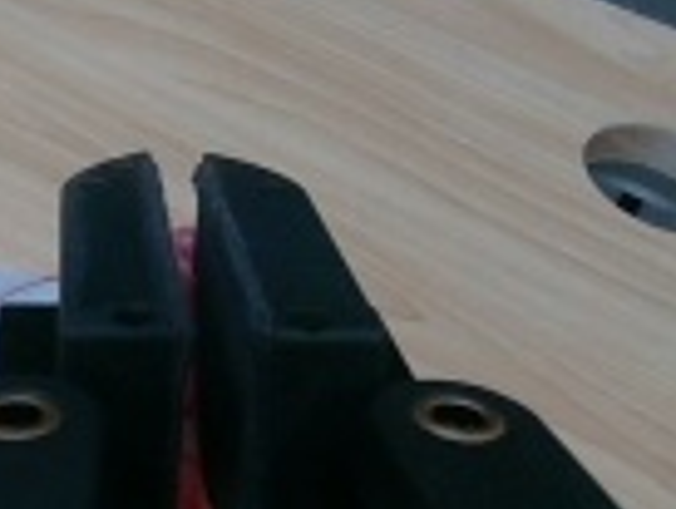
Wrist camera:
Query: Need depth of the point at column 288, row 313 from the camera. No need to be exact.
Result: 8 cm
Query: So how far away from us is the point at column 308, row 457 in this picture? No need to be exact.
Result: 8 cm
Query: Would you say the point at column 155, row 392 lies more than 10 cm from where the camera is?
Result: no
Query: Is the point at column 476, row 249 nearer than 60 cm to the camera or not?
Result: yes
